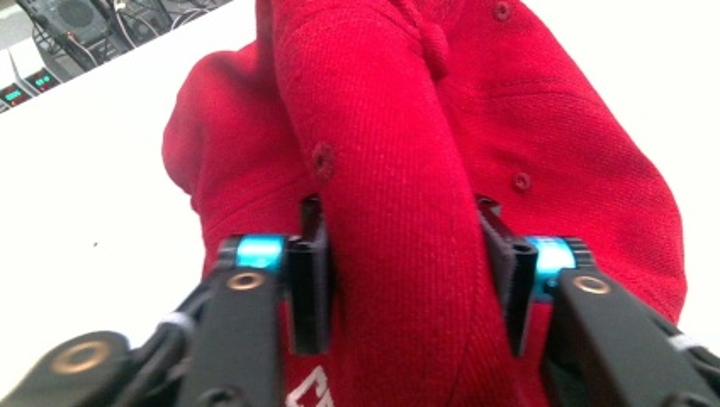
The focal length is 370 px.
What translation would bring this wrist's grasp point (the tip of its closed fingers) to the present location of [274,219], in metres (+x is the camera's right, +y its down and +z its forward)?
(-0.037, -0.001, 0.001)

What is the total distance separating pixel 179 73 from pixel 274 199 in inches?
9.69

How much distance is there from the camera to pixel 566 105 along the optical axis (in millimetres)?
134

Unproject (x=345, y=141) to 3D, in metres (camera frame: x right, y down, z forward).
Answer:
(-0.003, -0.013, 0.081)

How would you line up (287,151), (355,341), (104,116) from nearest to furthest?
(355,341) → (287,151) → (104,116)

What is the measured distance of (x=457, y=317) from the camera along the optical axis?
71mm

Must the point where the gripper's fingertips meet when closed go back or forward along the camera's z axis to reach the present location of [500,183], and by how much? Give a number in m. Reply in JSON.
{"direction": "forward", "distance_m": 0.027}

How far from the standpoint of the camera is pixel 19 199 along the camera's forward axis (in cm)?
25.6

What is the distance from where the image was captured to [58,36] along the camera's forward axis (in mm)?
1062

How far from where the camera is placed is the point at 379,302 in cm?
7.6

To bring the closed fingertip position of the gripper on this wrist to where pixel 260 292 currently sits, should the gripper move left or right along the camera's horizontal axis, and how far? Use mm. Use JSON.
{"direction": "left", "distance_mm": 28}

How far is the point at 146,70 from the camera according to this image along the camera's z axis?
1.031 ft

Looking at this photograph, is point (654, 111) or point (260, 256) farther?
point (654, 111)

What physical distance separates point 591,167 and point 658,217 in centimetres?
2.6

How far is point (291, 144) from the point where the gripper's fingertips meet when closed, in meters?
0.044

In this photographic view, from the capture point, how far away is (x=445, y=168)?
8.1cm

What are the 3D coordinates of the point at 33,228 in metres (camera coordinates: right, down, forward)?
(-0.213, 0.017, 0.239)

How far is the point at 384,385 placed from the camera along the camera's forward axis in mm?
73

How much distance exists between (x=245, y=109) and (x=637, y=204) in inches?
5.47

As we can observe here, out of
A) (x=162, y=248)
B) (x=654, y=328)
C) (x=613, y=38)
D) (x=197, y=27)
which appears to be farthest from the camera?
(x=197, y=27)

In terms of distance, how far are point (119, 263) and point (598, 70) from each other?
320 millimetres

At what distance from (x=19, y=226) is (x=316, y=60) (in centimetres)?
27.0

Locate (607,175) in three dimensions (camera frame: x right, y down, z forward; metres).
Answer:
(0.089, -0.010, 0.130)

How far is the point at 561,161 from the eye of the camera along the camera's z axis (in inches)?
5.33

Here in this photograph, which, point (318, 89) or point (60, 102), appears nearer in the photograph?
point (318, 89)

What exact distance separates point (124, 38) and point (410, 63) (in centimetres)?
141.5
